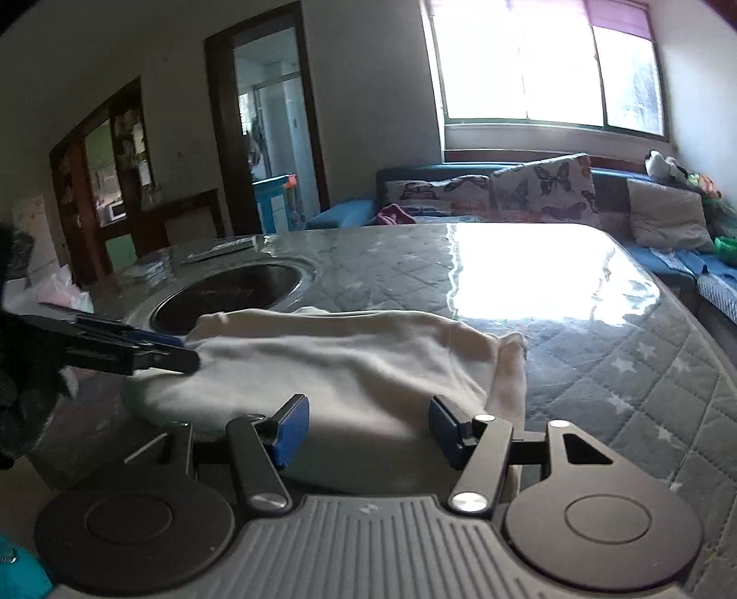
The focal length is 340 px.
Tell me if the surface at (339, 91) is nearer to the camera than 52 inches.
No
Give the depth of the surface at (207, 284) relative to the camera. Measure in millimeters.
519
